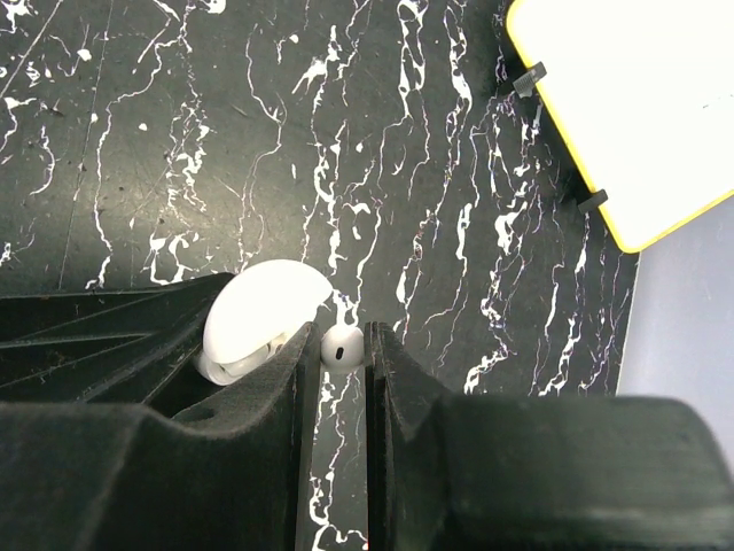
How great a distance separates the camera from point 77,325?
0.143 meters

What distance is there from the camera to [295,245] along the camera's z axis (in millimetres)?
340

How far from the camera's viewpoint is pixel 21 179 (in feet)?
0.839

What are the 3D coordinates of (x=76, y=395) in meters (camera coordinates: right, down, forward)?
(-0.075, 0.030, 0.115)

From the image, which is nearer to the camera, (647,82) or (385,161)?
(385,161)

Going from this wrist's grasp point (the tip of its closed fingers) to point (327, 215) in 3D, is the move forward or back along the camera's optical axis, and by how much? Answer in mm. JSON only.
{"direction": "forward", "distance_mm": 202}

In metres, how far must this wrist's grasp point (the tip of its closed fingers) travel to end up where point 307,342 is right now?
0.032

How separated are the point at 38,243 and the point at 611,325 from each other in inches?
22.51

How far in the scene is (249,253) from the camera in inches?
12.74

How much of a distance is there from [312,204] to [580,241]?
0.323m

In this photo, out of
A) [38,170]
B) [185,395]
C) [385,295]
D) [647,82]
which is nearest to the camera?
[185,395]

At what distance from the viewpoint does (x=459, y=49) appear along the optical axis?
399 millimetres

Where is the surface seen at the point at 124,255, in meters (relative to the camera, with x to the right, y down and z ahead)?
(-0.155, -0.015, 0.285)

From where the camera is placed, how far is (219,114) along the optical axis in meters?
0.306

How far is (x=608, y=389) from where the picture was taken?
1.815ft

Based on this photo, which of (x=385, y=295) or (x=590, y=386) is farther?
(x=590, y=386)

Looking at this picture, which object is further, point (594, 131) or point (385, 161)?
point (594, 131)

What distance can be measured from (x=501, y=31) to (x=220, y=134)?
28.7 centimetres

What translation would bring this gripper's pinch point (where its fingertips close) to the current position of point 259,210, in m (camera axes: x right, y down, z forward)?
(-0.070, -0.066, 0.175)

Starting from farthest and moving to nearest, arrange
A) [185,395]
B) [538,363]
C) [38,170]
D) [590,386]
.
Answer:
[590,386]
[538,363]
[38,170]
[185,395]

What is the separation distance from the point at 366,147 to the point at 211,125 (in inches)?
4.72

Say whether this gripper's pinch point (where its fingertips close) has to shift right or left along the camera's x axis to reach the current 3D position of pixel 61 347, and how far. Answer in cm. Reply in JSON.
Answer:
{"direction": "left", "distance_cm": 7.9}

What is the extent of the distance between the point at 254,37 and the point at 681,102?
398 mm

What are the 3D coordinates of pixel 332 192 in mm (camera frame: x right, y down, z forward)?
(-28, -68, 351)

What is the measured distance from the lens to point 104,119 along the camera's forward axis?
0.897ft

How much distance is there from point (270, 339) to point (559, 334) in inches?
17.22

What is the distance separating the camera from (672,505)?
30mm
